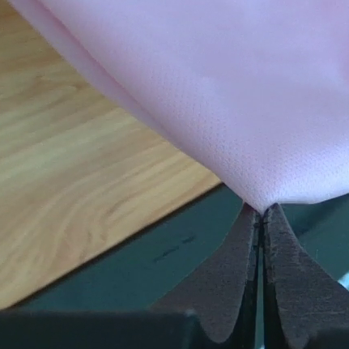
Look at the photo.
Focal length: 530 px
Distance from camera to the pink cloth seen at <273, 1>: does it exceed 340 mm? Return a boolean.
false
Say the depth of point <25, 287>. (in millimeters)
257 mm
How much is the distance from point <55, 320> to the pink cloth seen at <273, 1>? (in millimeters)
208 mm
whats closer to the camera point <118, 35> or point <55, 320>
point <55, 320>
